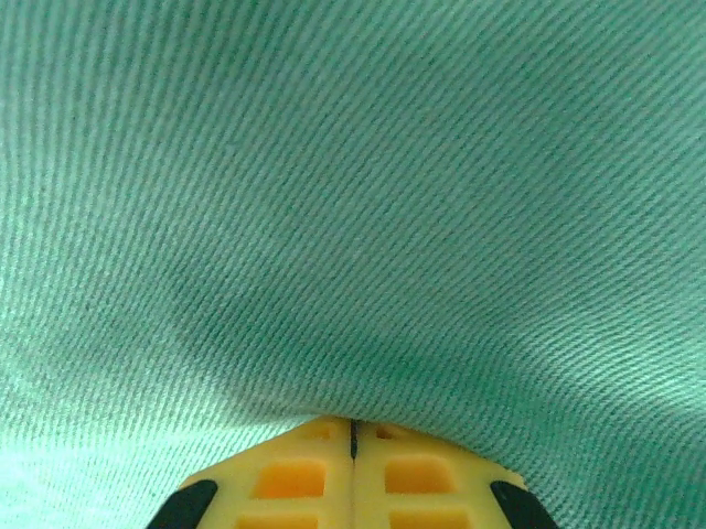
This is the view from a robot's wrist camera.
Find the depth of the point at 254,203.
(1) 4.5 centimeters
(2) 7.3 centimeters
2
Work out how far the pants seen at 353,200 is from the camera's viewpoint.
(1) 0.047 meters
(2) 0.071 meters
2
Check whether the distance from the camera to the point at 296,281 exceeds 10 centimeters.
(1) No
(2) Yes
1
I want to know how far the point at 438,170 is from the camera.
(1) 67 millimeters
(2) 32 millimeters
1
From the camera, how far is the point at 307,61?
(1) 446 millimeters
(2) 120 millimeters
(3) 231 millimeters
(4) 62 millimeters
4
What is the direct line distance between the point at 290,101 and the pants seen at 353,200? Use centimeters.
1.8 centimeters
